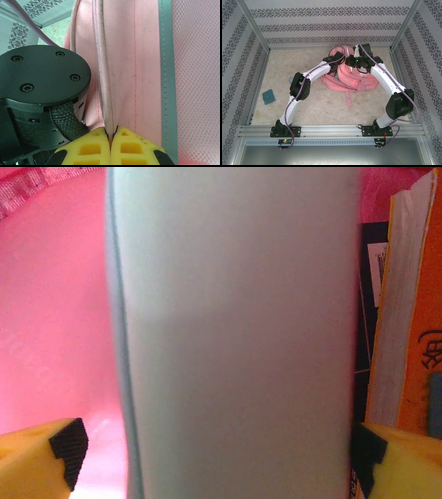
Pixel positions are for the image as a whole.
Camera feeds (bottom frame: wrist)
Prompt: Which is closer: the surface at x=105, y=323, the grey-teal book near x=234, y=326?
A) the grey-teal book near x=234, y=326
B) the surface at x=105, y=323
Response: A)

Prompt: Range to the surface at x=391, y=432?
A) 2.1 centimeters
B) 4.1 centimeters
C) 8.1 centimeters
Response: C)

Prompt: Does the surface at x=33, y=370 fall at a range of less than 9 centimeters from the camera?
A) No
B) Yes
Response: A)

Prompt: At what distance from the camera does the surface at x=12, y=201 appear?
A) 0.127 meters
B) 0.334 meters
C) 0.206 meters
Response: A)

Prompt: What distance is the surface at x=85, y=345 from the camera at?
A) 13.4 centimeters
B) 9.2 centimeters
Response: A)

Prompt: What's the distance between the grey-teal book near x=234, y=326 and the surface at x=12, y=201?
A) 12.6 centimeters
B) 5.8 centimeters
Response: A)

